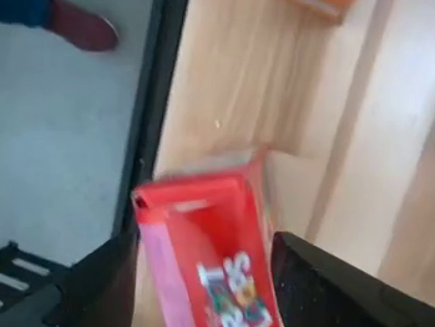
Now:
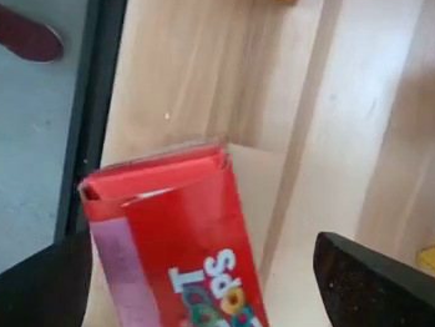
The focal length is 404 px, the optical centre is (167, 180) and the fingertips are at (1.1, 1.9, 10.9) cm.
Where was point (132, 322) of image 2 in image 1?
[169, 306]
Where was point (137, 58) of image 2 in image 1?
[192, 70]
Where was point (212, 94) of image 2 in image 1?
[259, 105]
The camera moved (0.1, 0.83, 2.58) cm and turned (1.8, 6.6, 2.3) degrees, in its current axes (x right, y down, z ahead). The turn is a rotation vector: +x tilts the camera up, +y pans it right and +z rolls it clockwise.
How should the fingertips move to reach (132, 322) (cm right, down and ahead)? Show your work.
Same point in image 1: (169, 306)
Lens distortion: small
With the camera's turn undone = (169, 306) rotated by (-1.8, -6.6, -2.3) degrees = (127, 322)
Parallax in x = 127 - 132 = -5 px, too small to triangulate
Estimated depth ≈ 9.2 cm
Right of the camera = (x - centre x) · depth / focal length = (132 - 167) · 9.2 / 404 = -0.8 cm
Down from the camera = (y - centre y) · depth / focal length = (322 - 180) · 9.2 / 404 = 3.2 cm
From the fingertips = (right, down, depth) - fingertips = (-0.8, 3.2, 9.2) - (1.1, 1.9, 10.9) = (-1.9, 1.3, -1.7) cm
Between the fingers? yes
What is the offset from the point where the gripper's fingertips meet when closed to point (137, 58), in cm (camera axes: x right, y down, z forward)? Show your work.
Same point in image 1: (192, 70)
Lens distortion: small
With the camera's turn undone = (192, 70) rotated by (-1.8, -6.6, -2.3) degrees = (141, 84)
Parallax in y = 84 - 58 = 26 px
Pixels from centre = 84 - 180 = -96 px
Depth = (focal length · move down - pixels from centre · move ahead) / parallax = (404 · 0.83 - (-96) · 2.58) / 26 = (335.32 - (-247.68)) / 26 = 583 / 26 = 22.4 cm
Right of the camera = (x - centre x) · depth / focal length = (137 - 167) · 22.4 / 404 = -1.7 cm
Down from the camera = (y - centre y) · depth / focal length = (58 - 180) · 22.4 / 404 = -6.8 cm
From the fingertips = (right, down, depth) - fingertips = (-1.7, -6.8, 22.4) - (1.1, 1.9, 10.9) = (-2.8, -8.7, 11.5) cm
Between the fingers? no
